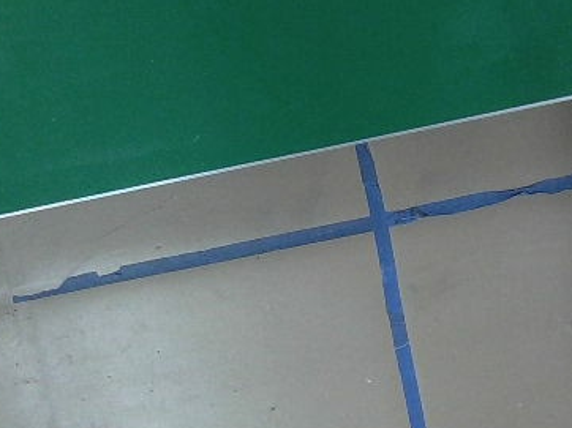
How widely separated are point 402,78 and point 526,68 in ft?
0.22

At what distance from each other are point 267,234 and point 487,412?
7.56 inches

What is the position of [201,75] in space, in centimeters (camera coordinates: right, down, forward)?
(-4.7, -7.7, 41.4)

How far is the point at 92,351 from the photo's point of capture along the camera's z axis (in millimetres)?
497

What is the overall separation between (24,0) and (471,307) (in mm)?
331

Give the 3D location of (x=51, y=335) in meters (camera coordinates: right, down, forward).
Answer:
(-0.159, 0.083, 0.498)

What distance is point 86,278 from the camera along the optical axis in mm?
496

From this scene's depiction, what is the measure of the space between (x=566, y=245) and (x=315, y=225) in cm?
16.7

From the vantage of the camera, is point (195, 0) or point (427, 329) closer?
point (195, 0)

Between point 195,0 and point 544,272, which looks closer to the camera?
point 195,0

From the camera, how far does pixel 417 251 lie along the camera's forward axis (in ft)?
1.59

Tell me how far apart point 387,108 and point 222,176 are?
0.13 meters

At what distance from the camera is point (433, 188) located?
1.581 feet

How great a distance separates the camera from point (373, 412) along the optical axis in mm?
489

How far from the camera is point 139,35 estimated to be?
1.365 ft

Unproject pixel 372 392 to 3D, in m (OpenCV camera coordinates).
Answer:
(0.058, 0.121, 0.488)

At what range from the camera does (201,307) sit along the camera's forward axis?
1.616 feet

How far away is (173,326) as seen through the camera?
49.4 centimetres

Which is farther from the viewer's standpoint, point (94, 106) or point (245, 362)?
point (245, 362)

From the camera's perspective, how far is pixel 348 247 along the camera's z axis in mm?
486

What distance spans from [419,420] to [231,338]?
140 mm
